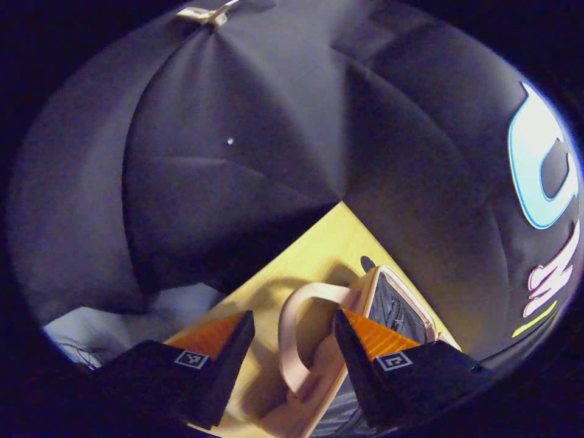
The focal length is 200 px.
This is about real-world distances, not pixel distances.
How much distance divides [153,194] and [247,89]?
25.9 cm

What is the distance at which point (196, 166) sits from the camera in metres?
0.31

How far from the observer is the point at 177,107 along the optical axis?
206 millimetres

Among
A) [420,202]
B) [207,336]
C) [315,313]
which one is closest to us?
[207,336]

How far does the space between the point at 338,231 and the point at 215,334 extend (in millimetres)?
317

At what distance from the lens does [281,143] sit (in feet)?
1.10

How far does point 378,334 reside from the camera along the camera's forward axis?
0.09m

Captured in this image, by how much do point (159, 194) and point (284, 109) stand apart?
0.917 feet

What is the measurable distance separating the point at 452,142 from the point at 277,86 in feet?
1.01

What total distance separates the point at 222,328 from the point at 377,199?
15.95 inches

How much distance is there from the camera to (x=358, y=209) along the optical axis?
45.7 cm

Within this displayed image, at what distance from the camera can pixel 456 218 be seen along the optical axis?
0.29 meters

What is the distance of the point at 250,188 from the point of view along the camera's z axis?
0.40 m

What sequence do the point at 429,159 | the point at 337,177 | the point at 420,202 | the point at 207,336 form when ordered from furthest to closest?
the point at 337,177
the point at 420,202
the point at 429,159
the point at 207,336

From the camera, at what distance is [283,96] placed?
0.26 meters

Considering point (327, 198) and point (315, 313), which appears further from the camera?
point (327, 198)

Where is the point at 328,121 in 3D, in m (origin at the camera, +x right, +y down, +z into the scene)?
(0.066, -0.204, 0.312)

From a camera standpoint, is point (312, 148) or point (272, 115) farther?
point (312, 148)

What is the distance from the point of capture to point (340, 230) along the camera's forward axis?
0.38 meters

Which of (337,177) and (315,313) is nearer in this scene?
(315,313)

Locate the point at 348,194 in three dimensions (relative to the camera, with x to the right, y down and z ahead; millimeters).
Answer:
(137, -66, 452)

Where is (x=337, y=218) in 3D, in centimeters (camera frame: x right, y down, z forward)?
(9.7, -0.1, 40.5)
